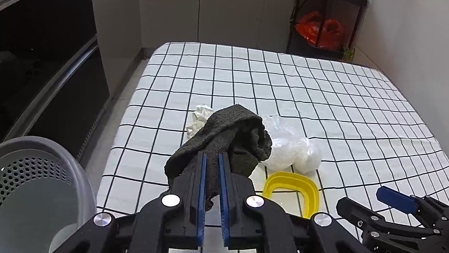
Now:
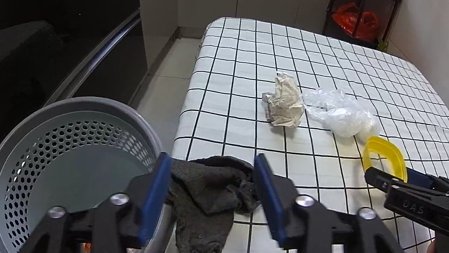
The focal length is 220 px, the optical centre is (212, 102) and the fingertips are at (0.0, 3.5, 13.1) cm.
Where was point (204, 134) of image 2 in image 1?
[126, 172]
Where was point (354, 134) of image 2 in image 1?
[288, 166]
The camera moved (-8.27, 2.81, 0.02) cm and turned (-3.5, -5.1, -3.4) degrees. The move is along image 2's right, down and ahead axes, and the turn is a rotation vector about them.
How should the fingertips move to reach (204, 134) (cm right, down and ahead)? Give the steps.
In image 1: (126, 172)
Lens distortion: too large to triangulate
Depth by eye ≈ 27.0 cm
Right of the camera = (x - centre x) · depth / focal length = (204 - 212) · 27.0 / 220 = -1.0 cm
Down from the camera = (y - centre y) · depth / focal length = (134 - 102) · 27.0 / 220 = 3.9 cm
Offset = (right, down, depth) - fingertips = (-1.0, 3.9, 27.0) - (0.0, 3.5, 13.1) = (-1.0, 0.4, 13.9) cm
Between the fingers? no
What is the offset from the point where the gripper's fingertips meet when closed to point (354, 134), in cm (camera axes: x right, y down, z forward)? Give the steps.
In image 1: (288, 166)
Lens distortion: too large to triangulate
Depth by eye ≈ 25.8 cm
Right of the camera ≈ 19.8 cm
Down from the camera ≈ 4.5 cm
Offset = (right, down, depth) - fingertips = (19.8, 4.5, 25.8) - (0.0, 3.5, 13.1) = (19.8, 1.0, 12.7) cm
Between the fingers? no
